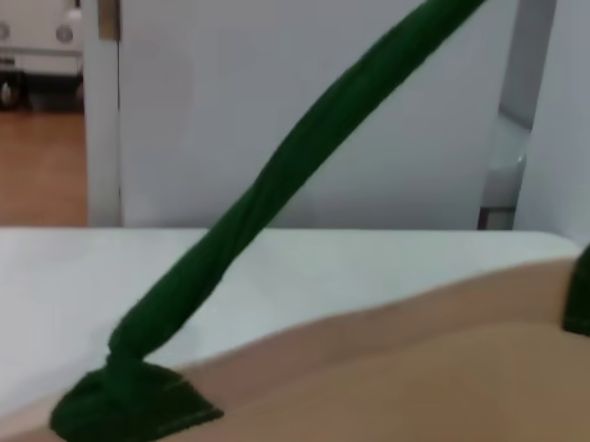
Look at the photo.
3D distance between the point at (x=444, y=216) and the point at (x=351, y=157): 133 mm
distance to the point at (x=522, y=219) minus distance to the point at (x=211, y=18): 153 mm
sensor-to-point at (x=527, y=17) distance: 845 mm
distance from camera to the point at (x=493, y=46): 805 mm
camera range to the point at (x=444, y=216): 864 mm
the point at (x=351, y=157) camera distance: 816 mm
